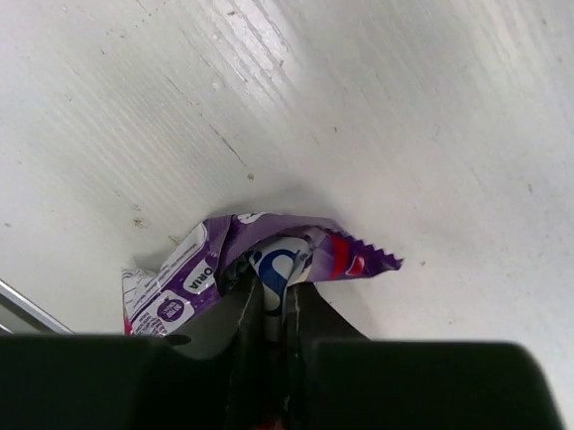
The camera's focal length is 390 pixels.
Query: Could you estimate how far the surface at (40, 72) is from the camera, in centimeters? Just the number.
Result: 12.9
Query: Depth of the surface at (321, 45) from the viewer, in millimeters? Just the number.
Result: 108
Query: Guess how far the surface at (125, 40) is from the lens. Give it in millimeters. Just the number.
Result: 118
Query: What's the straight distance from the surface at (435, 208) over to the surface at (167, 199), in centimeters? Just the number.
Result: 9.8
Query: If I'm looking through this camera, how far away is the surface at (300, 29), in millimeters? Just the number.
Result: 107
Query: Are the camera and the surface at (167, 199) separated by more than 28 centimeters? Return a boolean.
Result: false
